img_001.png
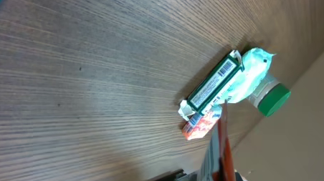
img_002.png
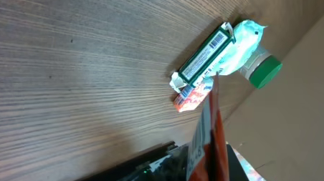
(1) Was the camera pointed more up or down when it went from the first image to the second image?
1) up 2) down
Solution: 2) down
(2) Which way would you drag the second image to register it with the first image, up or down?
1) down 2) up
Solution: 1) down
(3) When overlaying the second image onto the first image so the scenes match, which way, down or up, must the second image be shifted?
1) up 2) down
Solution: 2) down
